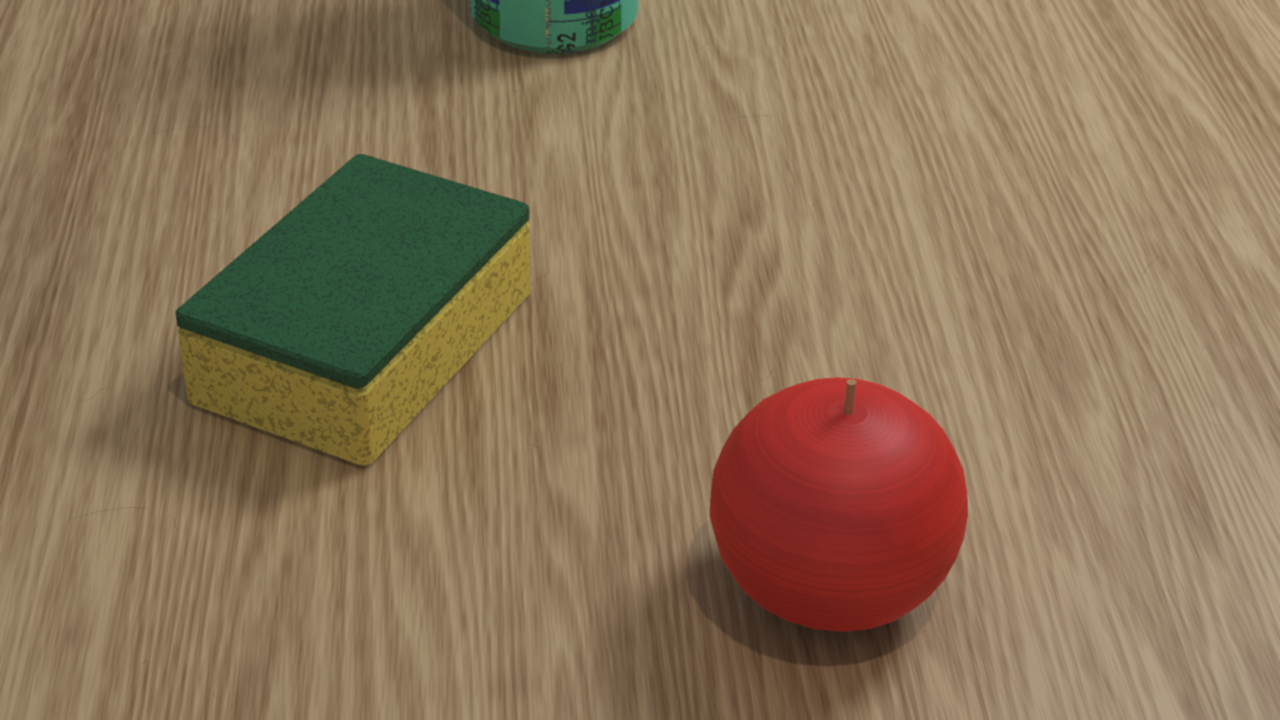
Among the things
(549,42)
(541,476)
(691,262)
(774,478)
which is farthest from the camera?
(549,42)

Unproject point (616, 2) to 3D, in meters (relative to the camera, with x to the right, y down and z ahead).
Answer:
(-0.009, -0.142, 0.814)

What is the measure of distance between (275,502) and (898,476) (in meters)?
0.19

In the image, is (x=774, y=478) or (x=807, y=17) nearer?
(x=774, y=478)

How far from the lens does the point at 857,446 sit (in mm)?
535

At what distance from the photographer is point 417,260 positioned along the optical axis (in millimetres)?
643

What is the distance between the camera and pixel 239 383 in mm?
623

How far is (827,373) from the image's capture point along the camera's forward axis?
66.2cm

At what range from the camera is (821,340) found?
2.218ft

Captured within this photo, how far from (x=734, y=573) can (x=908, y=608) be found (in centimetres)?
4.8

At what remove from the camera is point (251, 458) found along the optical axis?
0.62 metres

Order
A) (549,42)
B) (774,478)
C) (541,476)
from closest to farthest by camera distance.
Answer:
(774,478), (541,476), (549,42)

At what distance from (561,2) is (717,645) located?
32.6 centimetres

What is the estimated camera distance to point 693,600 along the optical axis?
579 mm

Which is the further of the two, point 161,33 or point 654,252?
point 161,33

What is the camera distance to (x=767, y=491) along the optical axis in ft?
1.76

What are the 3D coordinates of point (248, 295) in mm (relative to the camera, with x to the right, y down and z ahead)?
(-120, -20, 626)

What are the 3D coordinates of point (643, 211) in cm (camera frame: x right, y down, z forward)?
(0.1, -5.3, 73.4)

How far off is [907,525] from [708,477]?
0.332 ft

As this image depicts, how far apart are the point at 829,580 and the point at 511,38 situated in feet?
1.16

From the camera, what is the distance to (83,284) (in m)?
0.69

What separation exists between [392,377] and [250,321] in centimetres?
4.6
